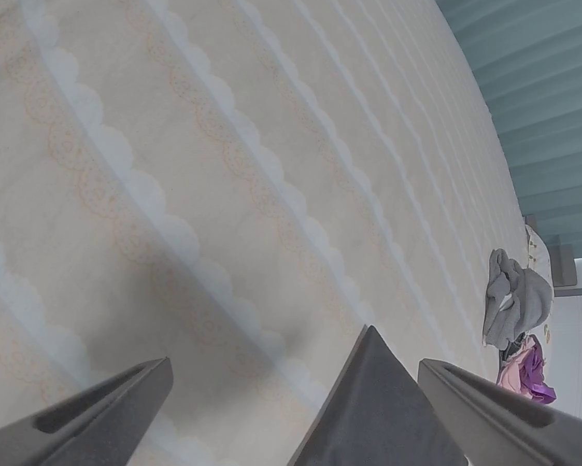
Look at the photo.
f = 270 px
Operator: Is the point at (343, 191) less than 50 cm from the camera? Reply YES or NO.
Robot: YES
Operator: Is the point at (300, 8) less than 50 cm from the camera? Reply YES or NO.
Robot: YES
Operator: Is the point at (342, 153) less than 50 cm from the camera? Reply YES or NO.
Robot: YES
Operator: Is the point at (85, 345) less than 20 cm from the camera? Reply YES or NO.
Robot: YES
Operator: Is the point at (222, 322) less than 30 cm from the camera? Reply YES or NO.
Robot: YES
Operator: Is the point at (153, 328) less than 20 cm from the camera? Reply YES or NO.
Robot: YES
